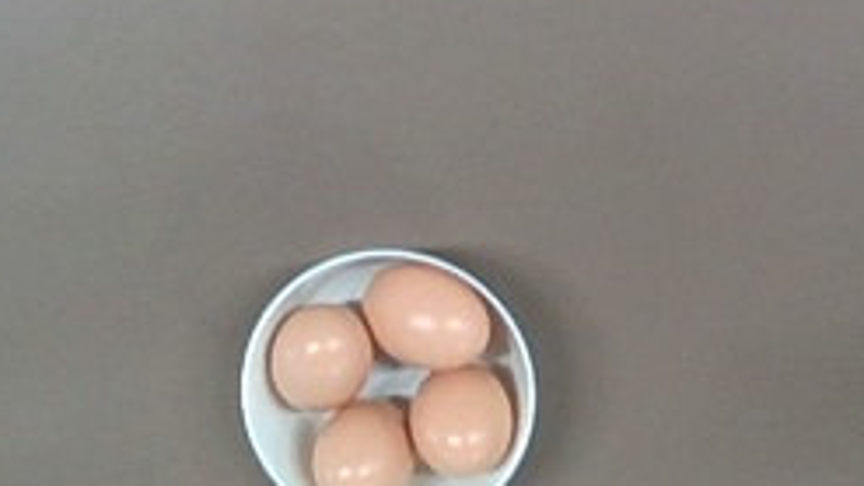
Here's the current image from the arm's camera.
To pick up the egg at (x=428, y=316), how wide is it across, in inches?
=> 1.9 inches
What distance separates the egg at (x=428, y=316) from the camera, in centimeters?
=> 53.3 centimeters
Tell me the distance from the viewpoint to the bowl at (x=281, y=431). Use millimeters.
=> 553 millimeters
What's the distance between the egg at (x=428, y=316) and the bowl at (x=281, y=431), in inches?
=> 3.2 inches
